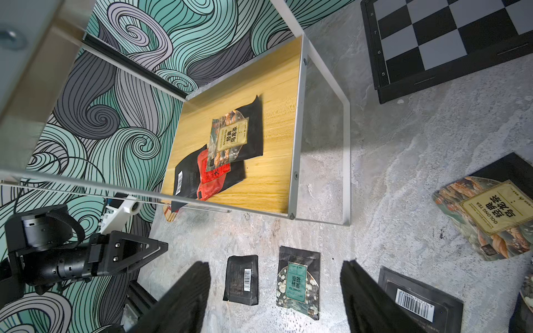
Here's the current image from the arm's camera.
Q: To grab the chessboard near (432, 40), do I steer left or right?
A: right
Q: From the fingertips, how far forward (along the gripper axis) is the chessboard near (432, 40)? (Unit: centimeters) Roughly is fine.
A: 22 cm
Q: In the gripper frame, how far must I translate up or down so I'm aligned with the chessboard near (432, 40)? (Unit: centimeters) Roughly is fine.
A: up by 11 cm
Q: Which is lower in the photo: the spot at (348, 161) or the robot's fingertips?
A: the robot's fingertips
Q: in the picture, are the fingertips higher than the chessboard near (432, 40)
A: no
